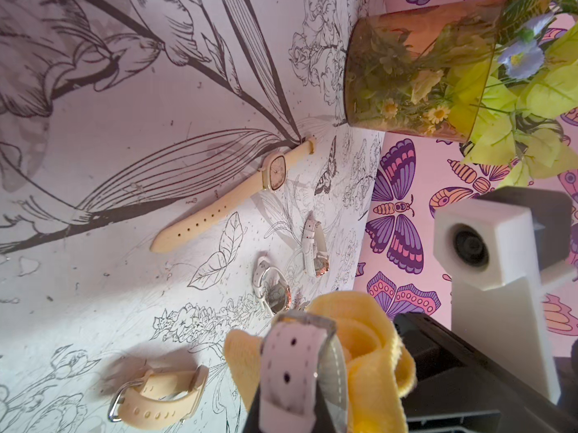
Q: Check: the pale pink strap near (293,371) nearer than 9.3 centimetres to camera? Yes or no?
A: Yes.
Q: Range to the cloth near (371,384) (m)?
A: Estimated at 0.09 metres.
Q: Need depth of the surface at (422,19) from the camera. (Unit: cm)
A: Approximately 35 centimetres.
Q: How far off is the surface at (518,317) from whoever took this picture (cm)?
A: Approximately 12 centimetres.
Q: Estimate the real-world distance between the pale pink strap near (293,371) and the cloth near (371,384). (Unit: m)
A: About 0.05 metres, straight-line.
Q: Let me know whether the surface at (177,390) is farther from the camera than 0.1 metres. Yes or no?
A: Yes.
